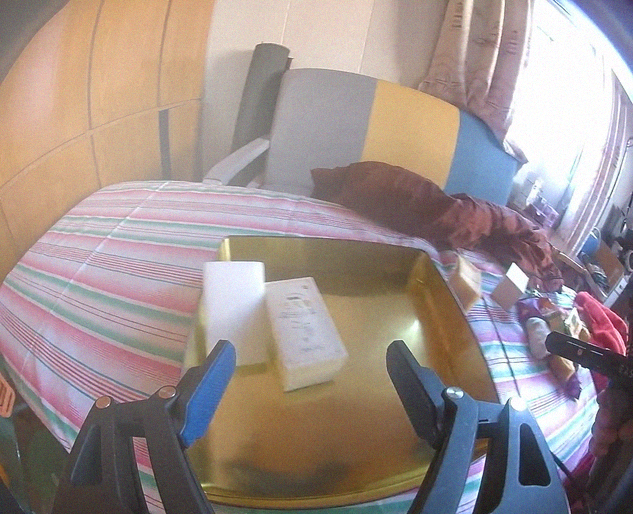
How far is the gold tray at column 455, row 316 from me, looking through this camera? About 25.1 centimetres.
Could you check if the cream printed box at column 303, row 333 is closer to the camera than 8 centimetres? No.
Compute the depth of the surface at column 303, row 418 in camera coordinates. About 19.3 centimetres.
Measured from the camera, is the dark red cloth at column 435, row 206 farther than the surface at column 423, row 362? Yes.
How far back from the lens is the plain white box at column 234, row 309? About 21.0 centimetres.
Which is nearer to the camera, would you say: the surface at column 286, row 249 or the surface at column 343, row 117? The surface at column 286, row 249.
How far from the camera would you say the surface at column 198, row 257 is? About 32.2 centimetres.
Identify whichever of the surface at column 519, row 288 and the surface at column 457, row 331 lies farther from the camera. The surface at column 519, row 288.
